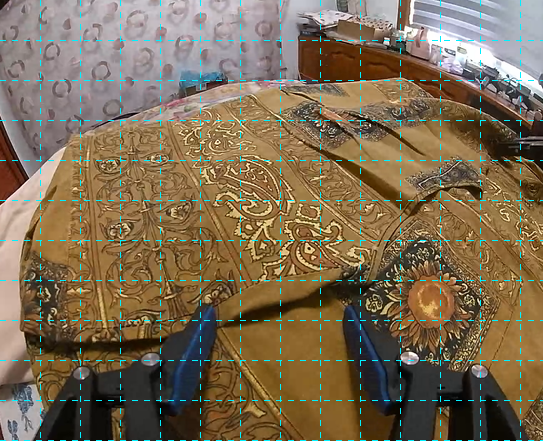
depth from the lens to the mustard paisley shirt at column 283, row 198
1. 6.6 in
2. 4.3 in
1
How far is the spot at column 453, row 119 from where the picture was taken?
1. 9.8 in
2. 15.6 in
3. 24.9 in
1
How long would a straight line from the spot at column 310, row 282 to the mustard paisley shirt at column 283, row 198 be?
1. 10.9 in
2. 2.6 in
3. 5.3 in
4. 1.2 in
2
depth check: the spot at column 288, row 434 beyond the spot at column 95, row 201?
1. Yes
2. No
2
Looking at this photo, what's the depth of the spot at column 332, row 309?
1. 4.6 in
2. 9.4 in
1
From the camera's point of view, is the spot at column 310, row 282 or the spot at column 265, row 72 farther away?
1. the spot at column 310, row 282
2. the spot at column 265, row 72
2
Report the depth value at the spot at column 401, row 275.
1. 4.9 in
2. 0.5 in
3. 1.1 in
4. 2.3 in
1
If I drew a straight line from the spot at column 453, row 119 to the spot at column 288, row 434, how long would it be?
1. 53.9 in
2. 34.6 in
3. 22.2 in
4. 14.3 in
4
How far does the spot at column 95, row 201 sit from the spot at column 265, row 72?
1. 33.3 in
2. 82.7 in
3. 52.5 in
2
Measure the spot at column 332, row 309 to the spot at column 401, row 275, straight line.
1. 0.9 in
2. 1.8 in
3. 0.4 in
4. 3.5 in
2
